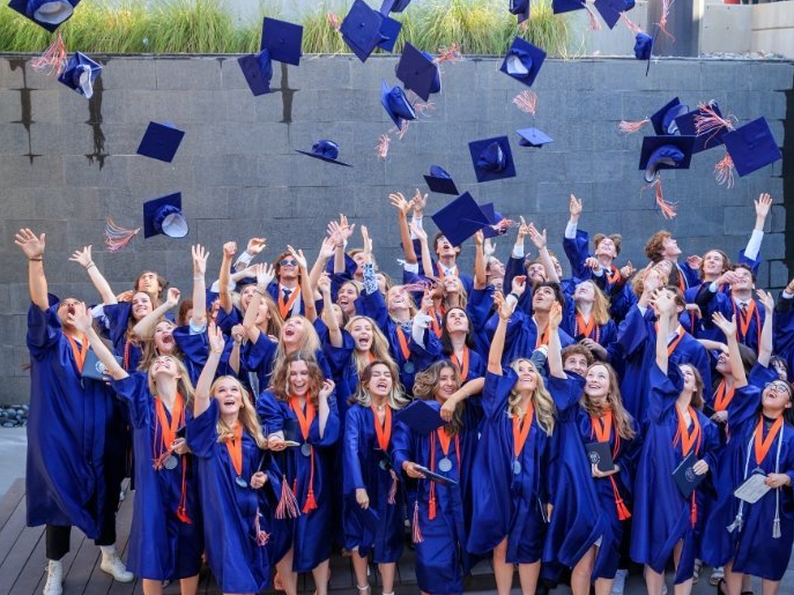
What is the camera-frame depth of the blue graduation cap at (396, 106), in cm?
774.6
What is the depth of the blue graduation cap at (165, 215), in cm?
697.3
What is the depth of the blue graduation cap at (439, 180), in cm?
786.9
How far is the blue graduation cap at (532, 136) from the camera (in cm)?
834.4
